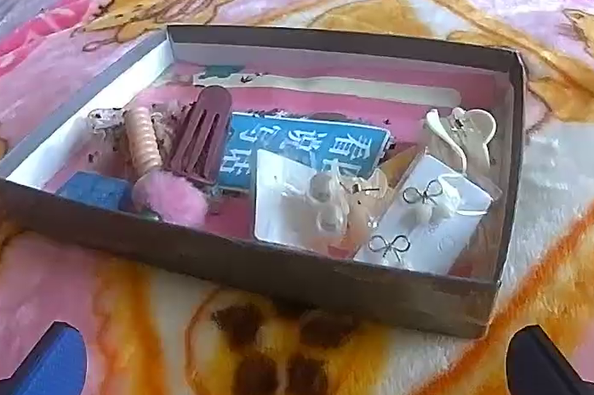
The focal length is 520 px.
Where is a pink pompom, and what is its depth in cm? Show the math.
Position in the image: (165, 193)
Edge pixels: (135, 186), (206, 210)
Apparent span = √((206 − 135)² + (210 − 186)²) = 75 px
Physical span ≈ 4.1 cm
Distance = focal length × physical span ÷ apparent span = 520 × 4.1 ÷ 75 = 28.4 cm
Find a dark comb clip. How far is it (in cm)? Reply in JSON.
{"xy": [198, 151], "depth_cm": 32.3}
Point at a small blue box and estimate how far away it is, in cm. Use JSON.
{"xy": [118, 193], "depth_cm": 28.9}
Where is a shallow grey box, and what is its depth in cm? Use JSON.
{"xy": [396, 296], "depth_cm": 21.4}
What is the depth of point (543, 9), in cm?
51.8
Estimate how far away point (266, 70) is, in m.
0.43
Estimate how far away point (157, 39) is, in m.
0.44
